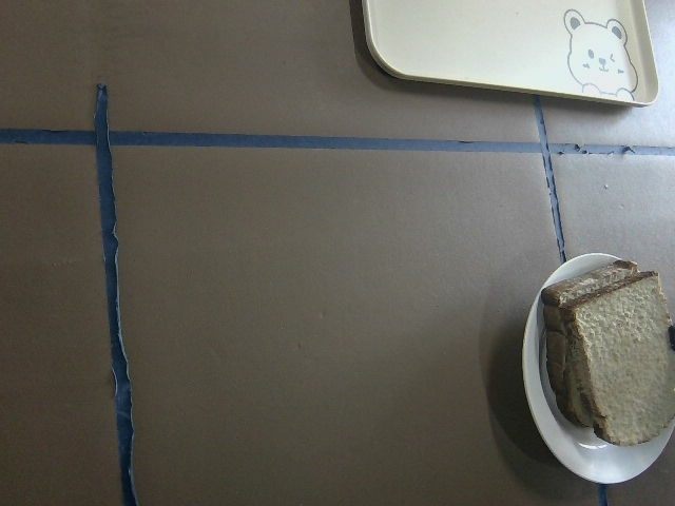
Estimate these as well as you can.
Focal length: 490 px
I want to know how far the spot at pixel (177,172) is from the camera.
Answer:
I'd say 344 millimeters.
Okay, the spot at pixel (232,232) versus the spot at pixel (489,218): which one's closer to the camera?
Answer:
Pretty sure it's the spot at pixel (232,232).
Does the camera see the spot at pixel (212,194) from a shorter distance than the spot at pixel (445,80)?
Answer:
yes
camera to the spot at pixel (195,55) distance pls
Answer:
It's about 360 millimeters away.
Guess how far the spot at pixel (75,442) is from the lens.
Answer:
Maybe 298 millimeters.
Please estimate how far the spot at pixel (177,172) lies from the spot at pixel (489,218).
Answer:
I get 274 millimeters.
